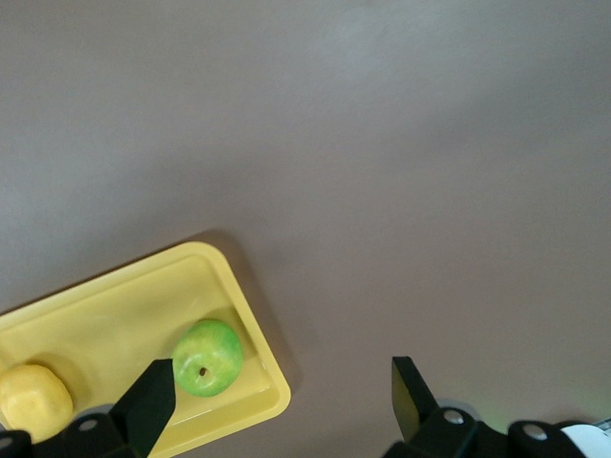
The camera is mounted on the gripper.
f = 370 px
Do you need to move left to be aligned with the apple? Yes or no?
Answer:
yes
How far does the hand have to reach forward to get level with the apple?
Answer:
The approach depth from the fingertips to the apple is about 0.228 m.
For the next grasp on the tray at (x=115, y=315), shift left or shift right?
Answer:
The lateral correction needed for the tray is to the left.
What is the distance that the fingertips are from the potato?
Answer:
From the fingertips, the distance to the potato comes to 0.411 m.
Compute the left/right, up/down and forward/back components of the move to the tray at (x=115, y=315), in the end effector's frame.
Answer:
Using the gripper's own axes, the move from the fingertips to the tray at (x=115, y=315) is 0.220 m left, 0.075 m down and 0.276 m forward.
